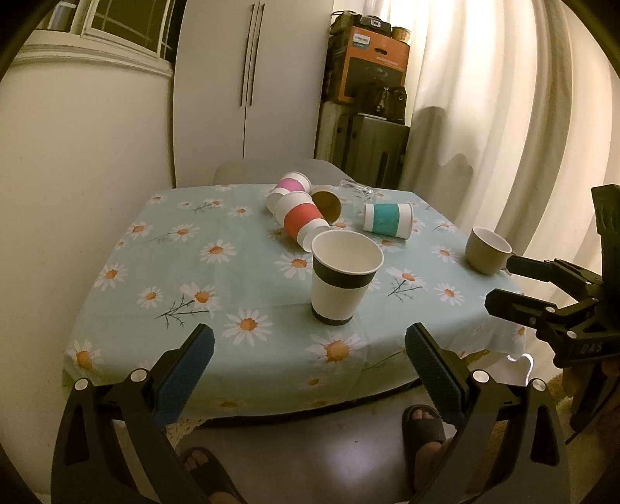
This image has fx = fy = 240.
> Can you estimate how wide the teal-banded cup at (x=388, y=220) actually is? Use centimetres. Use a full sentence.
For the teal-banded cup at (x=388, y=220), the width is 6.3 centimetres.
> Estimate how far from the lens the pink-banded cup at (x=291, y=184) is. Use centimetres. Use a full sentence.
The estimated depth of the pink-banded cup at (x=291, y=184) from the camera is 46.4 centimetres.
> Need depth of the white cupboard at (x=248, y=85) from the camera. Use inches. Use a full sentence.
Measured from the camera, the white cupboard at (x=248, y=85) is 46.9 inches away.
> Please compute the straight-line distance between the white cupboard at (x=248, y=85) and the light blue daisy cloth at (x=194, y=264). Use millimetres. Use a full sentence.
The direct distance between the white cupboard at (x=248, y=85) and the light blue daisy cloth at (x=194, y=264) works out to 1427 millimetres.
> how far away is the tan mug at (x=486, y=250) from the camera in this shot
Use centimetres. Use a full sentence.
The range from the camera to the tan mug at (x=486, y=250) is 36.2 centimetres.
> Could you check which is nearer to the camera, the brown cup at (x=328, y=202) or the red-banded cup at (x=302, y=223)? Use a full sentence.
Measured from the camera, the closer of the brown cup at (x=328, y=202) and the red-banded cup at (x=302, y=223) is the red-banded cup.
